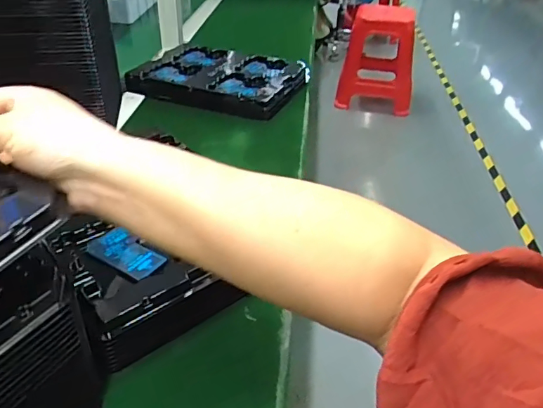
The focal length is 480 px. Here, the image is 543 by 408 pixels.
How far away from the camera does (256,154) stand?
2.309 ft

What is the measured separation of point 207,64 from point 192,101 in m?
0.134

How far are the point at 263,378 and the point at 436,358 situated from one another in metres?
0.181

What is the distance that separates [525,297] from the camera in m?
0.261

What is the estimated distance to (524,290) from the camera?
269 millimetres

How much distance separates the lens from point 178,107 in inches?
34.01

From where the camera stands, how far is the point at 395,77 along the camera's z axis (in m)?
2.692

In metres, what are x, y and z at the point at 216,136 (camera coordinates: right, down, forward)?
(-0.087, -0.107, 0.760)

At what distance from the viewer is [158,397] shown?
15.29 inches

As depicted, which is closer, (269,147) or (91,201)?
(91,201)

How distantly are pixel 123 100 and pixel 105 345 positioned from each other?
0.580 metres

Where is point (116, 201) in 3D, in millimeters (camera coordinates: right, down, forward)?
(-96, -2, 296)

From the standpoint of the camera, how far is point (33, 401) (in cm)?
31.6

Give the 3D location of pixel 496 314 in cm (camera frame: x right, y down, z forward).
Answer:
(11.7, 5.8, 24.9)

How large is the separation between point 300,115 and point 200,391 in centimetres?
54.8

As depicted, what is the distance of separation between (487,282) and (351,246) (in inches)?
3.13

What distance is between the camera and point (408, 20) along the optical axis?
8.135 ft

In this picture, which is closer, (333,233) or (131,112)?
(333,233)

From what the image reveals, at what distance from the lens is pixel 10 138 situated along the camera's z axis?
278 mm

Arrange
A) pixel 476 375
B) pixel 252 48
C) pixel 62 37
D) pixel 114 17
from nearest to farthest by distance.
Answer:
pixel 476 375 → pixel 62 37 → pixel 252 48 → pixel 114 17

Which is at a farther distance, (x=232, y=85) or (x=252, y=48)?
(x=252, y=48)

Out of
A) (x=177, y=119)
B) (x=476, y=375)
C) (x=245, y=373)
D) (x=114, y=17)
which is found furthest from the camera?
(x=114, y=17)

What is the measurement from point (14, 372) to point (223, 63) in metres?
0.770
